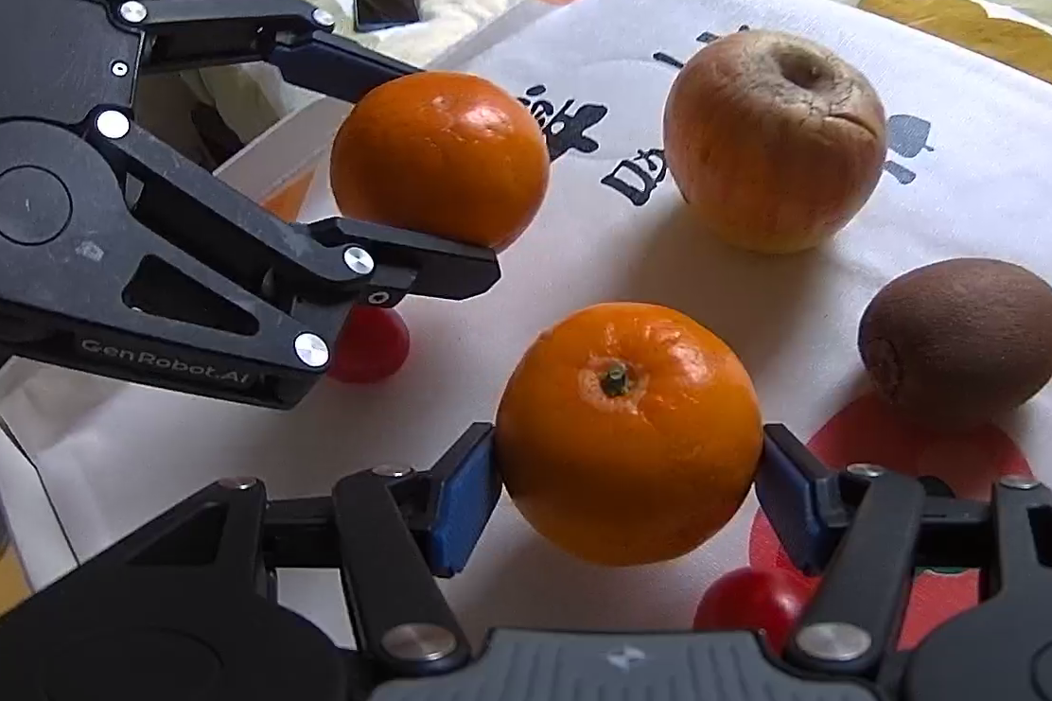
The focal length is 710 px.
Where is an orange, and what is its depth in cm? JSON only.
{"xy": [626, 442], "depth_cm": 11.8}
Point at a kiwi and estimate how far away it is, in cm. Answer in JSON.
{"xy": [963, 340], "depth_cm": 17.0}
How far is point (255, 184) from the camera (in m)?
0.248
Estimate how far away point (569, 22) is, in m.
0.348
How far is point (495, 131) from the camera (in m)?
0.179
